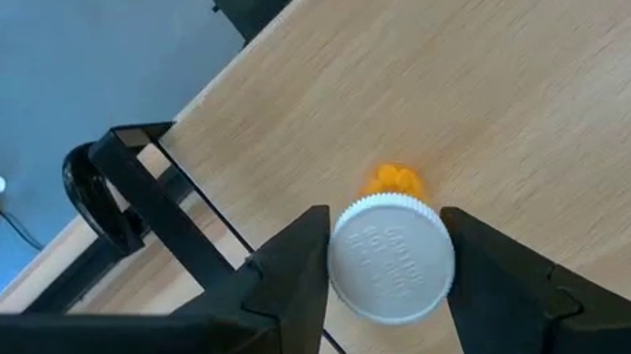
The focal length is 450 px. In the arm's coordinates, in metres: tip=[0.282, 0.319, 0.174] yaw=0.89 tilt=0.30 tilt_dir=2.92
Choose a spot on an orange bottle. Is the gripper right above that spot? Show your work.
Orange bottle: at (389, 256)
Spot straight below the gripper: (392, 228)
Offset right in the image ~ 0.001 m
Offset up in the image ~ -0.001 m
Image right, in the arm's axes = (cos(yaw), sin(yaw)) = (cos(0.89), sin(0.89)) = (0.629, 0.777)
Image up, in the arm's axes = (-sin(yaw), cos(yaw)) = (-0.777, 0.629)
Move = offset right * image right + offset up * image up = 0.001 * (0.629, 0.777) + (-0.001) * (-0.777, 0.629) = (0.001, 0.000) m
Target = tip + move = (0.282, 0.319) + (0.001, 0.000) = (0.283, 0.319) m
Length of the move = sqrt(0.001**2 + 0.000**2) = 0.001 m
Lined up (within 0.02 m)? 0.001 < 0.02, so yes
